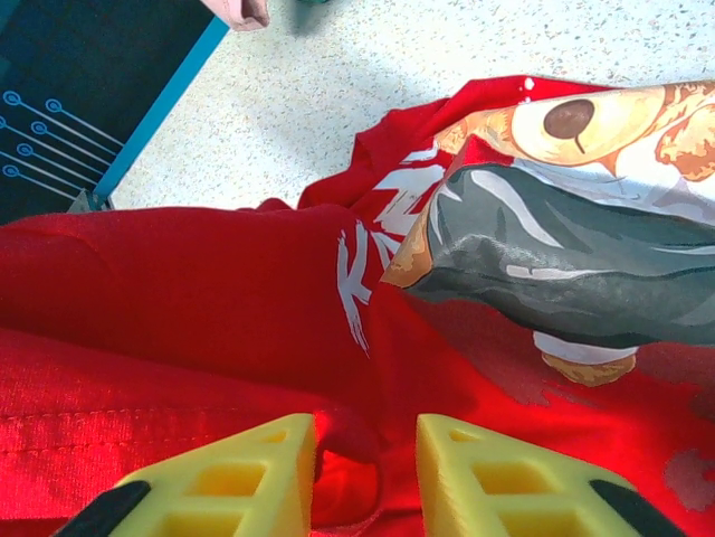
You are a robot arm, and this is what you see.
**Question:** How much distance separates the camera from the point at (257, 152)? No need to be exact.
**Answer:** Around 17 in.

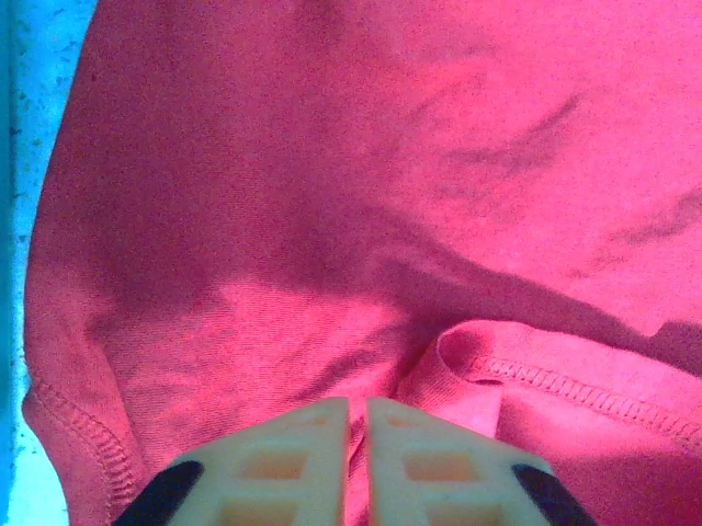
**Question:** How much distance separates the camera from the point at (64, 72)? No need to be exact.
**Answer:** Around 5 in.

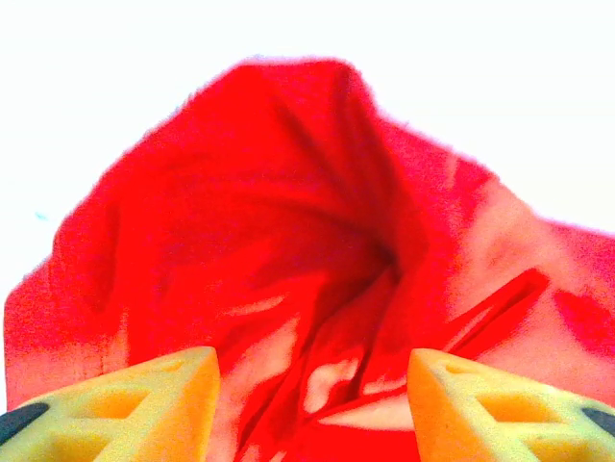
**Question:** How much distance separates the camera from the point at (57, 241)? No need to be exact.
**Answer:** Around 4 in.

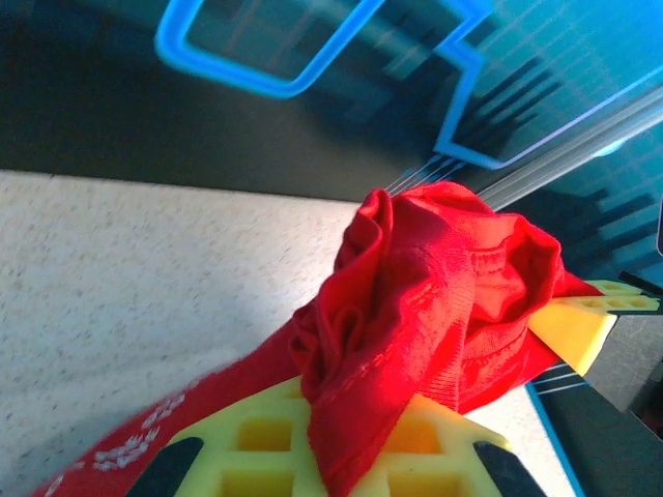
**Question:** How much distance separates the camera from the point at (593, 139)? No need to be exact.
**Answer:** Around 26 in.

